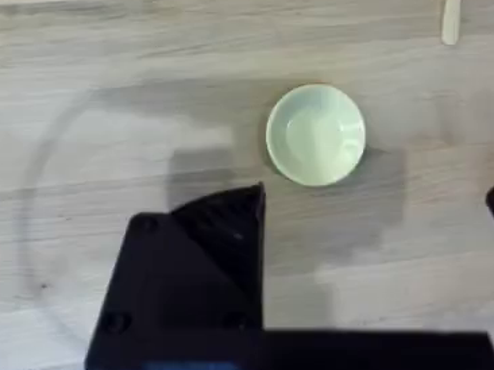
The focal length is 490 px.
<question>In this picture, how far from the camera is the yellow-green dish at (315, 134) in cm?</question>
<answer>Close to 39.3 cm.</answer>
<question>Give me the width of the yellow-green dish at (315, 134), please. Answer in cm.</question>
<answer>Around 8.1 cm, I'd say.</answer>
